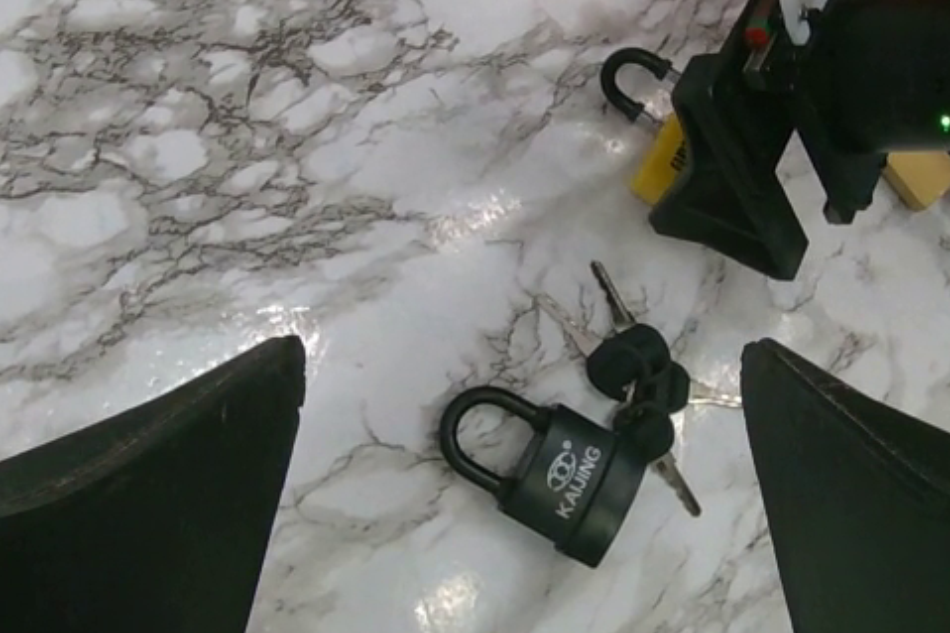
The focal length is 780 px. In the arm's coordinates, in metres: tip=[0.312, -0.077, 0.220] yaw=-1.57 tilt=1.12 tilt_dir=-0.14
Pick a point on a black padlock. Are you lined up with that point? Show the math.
Black padlock: pixel (572, 489)
Going straight down, the gripper lands at: (405, 404)
Gap right in the picture ≈ 0.069 m
Gap up in the picture ≈ -0.036 m
Picture right, in the arm's axes = (cos(yaw), sin(yaw)) = (cos(-1.57), sin(-1.57)) = (0.001, -1.000)
Picture up, in the arm's axes = (-sin(yaw), cos(yaw)) = (1.000, 0.001)
Move = gap right * picture right + gap up * picture up = 0.069 * (0.001, -1.000) + (-0.036) * (1.000, 0.001) = (-0.036, -0.069) m
New position = tip + move = (0.312, -0.077) + (-0.036, -0.069) = (0.276, -0.146) m
Distance to move = sqrt((-0.036)^2 + (-0.069)^2) = 0.078 m
Lined up (within 0.02 m)? 0.078 >= 0.02, so no
